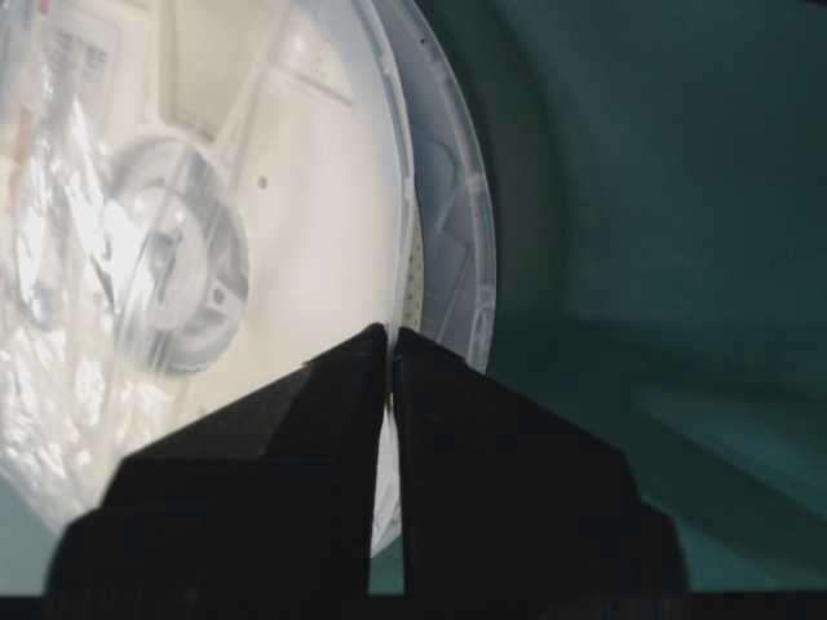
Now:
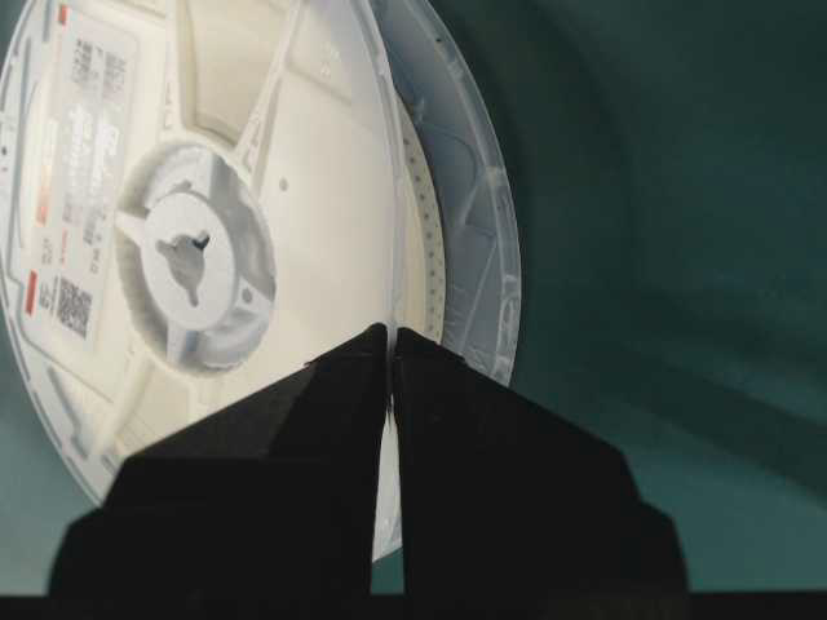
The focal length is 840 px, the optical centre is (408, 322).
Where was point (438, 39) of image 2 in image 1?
moved
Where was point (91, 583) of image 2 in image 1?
on the gripper
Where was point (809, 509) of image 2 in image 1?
out of view
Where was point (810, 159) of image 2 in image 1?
out of view
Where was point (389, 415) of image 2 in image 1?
moved
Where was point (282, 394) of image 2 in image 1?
on the gripper
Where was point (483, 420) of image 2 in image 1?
on the gripper
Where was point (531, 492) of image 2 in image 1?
on the gripper
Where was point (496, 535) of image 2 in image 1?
on the gripper
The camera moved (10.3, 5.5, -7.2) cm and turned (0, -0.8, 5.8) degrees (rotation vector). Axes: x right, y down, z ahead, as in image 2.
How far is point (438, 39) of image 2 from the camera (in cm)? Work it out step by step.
Match in image 1: it moved, so can't triangulate
Depth: about 16.9 cm
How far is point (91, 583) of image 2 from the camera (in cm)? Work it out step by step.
Match in image 1: it moves with the camera, so can't triangulate
Depth: about 8.0 cm
